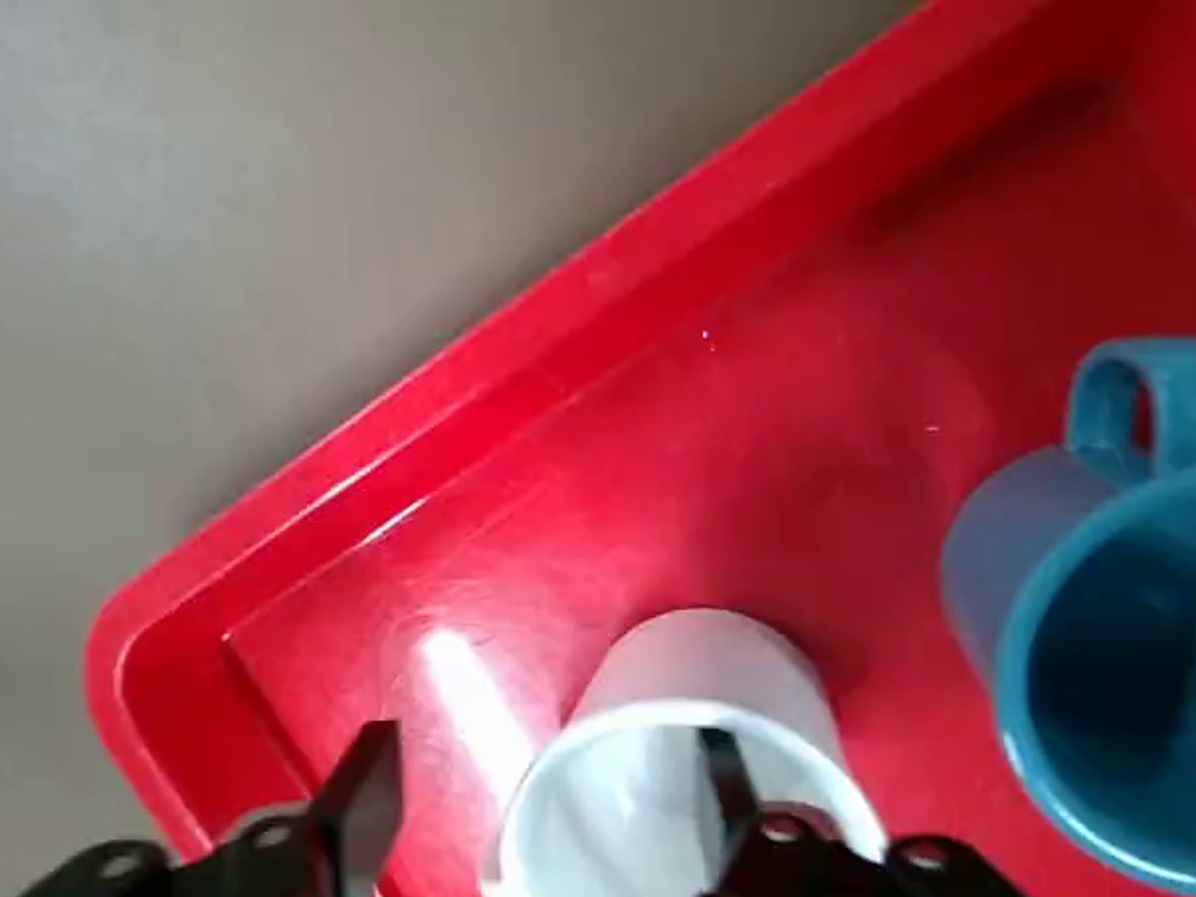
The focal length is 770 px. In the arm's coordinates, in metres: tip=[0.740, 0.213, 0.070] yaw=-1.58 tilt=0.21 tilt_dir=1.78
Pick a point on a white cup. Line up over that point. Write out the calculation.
White cup: at (595, 862)
Spot straight below the gripper: (552, 747)
Offset right in the picture ≈ 0.002 m
Offset up in the picture ≈ -0.046 m
Picture right, in the arm's axes = (cos(yaw), sin(yaw)) = (cos(-1.58), sin(-1.58)) = (-0.009, -1.000)
Picture up, in the arm's axes = (-sin(yaw), cos(yaw)) = (1.000, -0.009)
Move = offset right × picture right + offset up × picture up = 0.002 × (-0.009, -1.000) + (-0.046) × (1.000, -0.009) = (-0.046, -0.002) m
New position = tip + move = (0.740, 0.213) + (-0.046, -0.002) = (0.694, 0.211) m
Distance to move = √((-0.046)² + (-0.002)²) = 0.046 m
Lined up before moving (within 0.02 m)? 0.046 ≥ 0.02, so no
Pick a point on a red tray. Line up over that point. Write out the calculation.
Red tray: at (743, 410)
Spot straight below the gripper: (552, 747)
Offset right in the picture ≈ 0.035 m
Offset up in the picture ≈ 0.063 m
Picture right, in the arm's axes = (cos(yaw), sin(yaw)) = (cos(-1.58), sin(-1.58)) = (-0.009, -1.000)
Picture up, in the arm's axes = (-sin(yaw), cos(yaw)) = (1.000, -0.009)
Move = offset right × picture right + offset up × picture up = 0.035 × (-0.009, -1.000) + 0.063 × (1.000, -0.009) = (0.063, -0.036) m
New position = tip + move = (0.740, 0.213) + (0.063, -0.036) = (0.803, 0.177) m
Distance to move = √(0.063² + (-0.036)²) = 0.073 m
Lined up before moving (within 0.02 m)? 0.073 ≥ 0.02, so no
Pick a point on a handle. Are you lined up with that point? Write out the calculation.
Handle: at (1179, 371)
Spot straight below the gripper: (552, 747)
Offset right in the picture ≈ 0.109 m
Offset up in the picture ≈ 0.075 m
Picture right, in the arm's axes = (cos(yaw), sin(yaw)) = (cos(-1.58), sin(-1.58)) = (-0.009, -1.000)
Picture up, in the arm's axes = (-sin(yaw), cos(yaw)) = (1.000, -0.009)
Move = offset right × picture right + offset up × picture up = 0.109 × (-0.009, -1.000) + 0.075 × (1.000, -0.009) = (0.074, -0.110) m
New position = tip + move = (0.740, 0.213) + (0.074, -0.110) = (0.814, 0.103) m
Distance to move = √(0.074² + (-0.110)²) = 0.133 m
Lined up (within 0.02 m)? 0.133 ≥ 0.02, so no
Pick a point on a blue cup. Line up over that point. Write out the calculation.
Blue cup: at (1121, 589)
Spot straight below the gripper: (552, 747)
Offset right in the picture ≈ 0.126 m
Offset up in the picture ≈ 0.022 m
Picture right, in the arm's axes = (cos(yaw), sin(yaw)) = (cos(-1.58), sin(-1.58)) = (-0.009, -1.000)
Picture up, in the arm's axes = (-sin(yaw), cos(yaw)) = (1.000, -0.009)
Move = offset right × picture right + offset up × picture up = 0.126 × (-0.009, -1.000) + 0.022 × (1.000, -0.009) = (0.021, -0.126) m
New position = tip + move = (0.740, 0.213) + (0.021, -0.126) = (0.761, 0.087) m
Distance to move = √(0.021² + (-0.126)²) = 0.128 m
Lined up before moving (within 0.02 m)? 0.128 ≥ 0.02, so no
